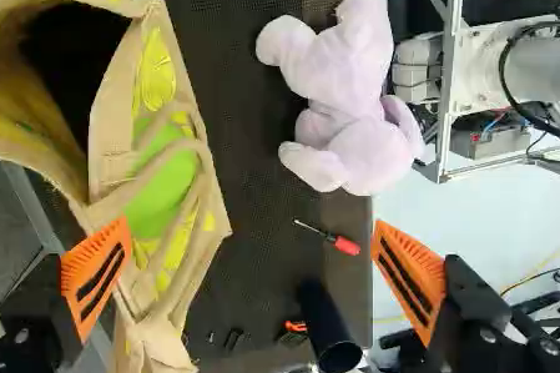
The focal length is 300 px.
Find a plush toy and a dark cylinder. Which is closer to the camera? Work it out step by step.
Plush toy: pixel (358, 144), depth ≈ 40.4 cm
Dark cylinder: pixel (338, 353), depth ≈ 58.0 cm
Compare the depths: 40.4 < 58.0
Closer to the camera: plush toy
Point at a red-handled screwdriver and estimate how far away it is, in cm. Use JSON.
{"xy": [342, 243], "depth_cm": 65.0}
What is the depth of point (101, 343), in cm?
65.4
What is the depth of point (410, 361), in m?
1.788
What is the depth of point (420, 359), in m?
1.748
